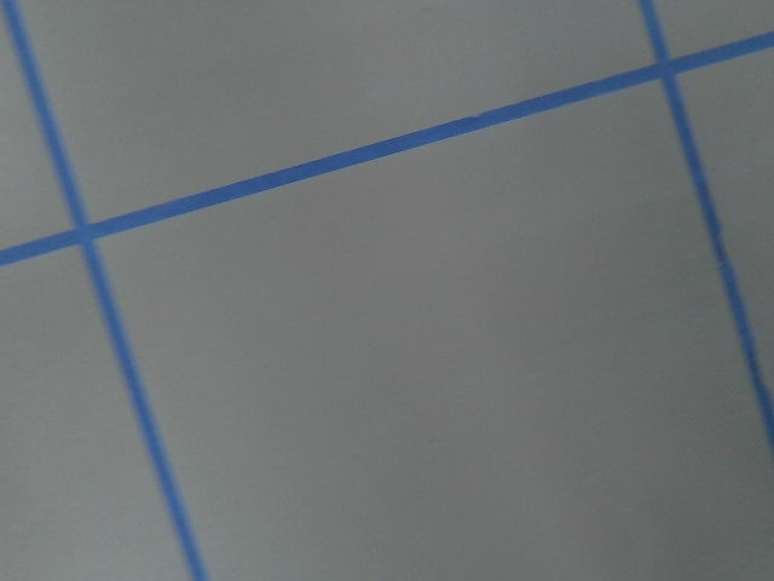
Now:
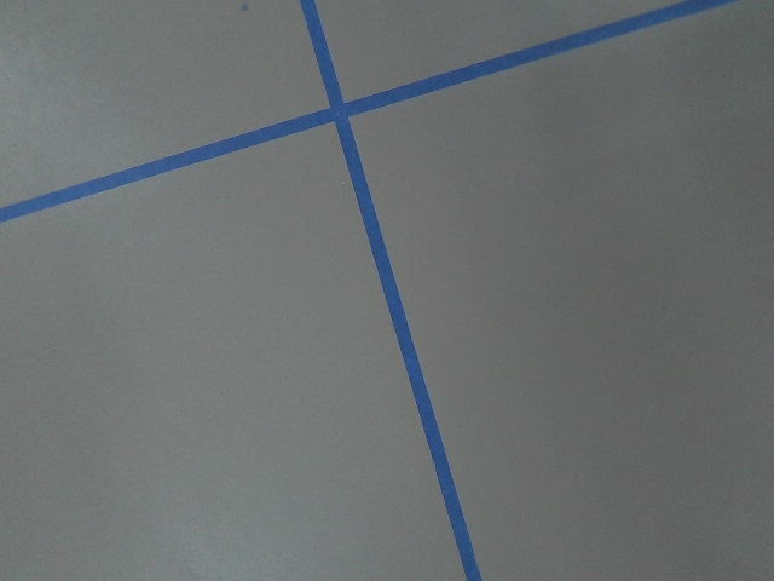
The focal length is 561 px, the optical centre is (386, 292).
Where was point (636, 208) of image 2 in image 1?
[407, 334]
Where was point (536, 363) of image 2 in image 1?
[305, 495]
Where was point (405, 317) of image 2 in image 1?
[167, 450]
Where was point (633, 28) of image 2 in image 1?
[405, 146]
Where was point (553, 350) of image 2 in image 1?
[322, 481]
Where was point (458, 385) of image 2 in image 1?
[224, 519]
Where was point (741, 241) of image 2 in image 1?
[513, 367]
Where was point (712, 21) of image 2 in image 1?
[487, 140]
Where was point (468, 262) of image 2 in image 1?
[233, 391]
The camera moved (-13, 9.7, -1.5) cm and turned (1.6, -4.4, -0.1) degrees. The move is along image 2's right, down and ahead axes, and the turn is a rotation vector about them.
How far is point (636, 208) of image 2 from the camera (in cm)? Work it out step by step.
Match in image 1: (407, 334)
Lens distortion: small
Corrected for the turn = (407, 334) rotated by (-1.6, 4.4, 0.1) degrees = (450, 350)
Parallax in x = 450 − 636 = -186 px
Pixels from centre = 450 − 386 = 64 px
Depth = (focal length × move right − pixels from centre × move ahead) ÷ parallax = (561 × (-13) − 64 × (-1.5)) ÷ (-186) = (-7293 − (-96)) ÷ (-186) = -7197 ÷ (-186) = 38.7 cm
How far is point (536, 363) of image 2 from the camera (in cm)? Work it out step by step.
Match in image 1: (305, 495)
Lens distortion: small
Corrected for the turn = (305, 495) rotated by (-1.6, 4.4, 0.1) degrees = (348, 511)
Parallax in x = 348 − 536 = -188 px
Pixels from centre = 348 − 386 = -38 px
Depth = (focal length × move right − pixels from centre × move ahead) ÷ parallax = (561 × (-13) − (-38) × (-1.5)) ÷ (-188) = (-7293 − 57) ÷ (-188) = -7350 ÷ (-188) = 39.1 cm
